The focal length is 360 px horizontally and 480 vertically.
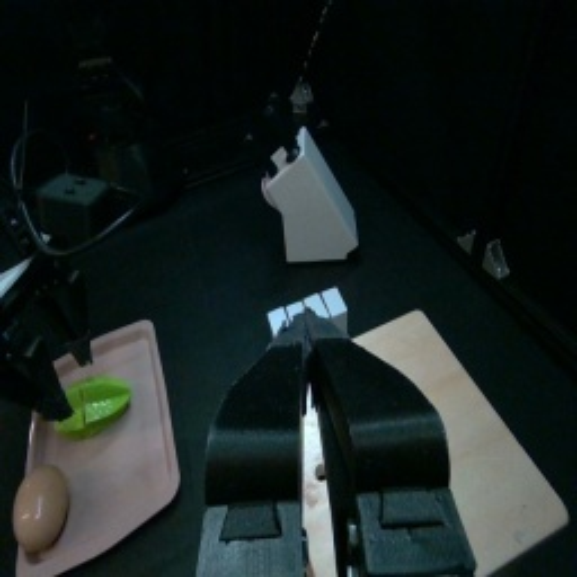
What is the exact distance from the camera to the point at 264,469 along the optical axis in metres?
0.056

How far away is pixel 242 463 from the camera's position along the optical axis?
0.056 metres

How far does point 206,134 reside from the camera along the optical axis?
0.874 meters

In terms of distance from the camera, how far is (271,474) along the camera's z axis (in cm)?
5.6
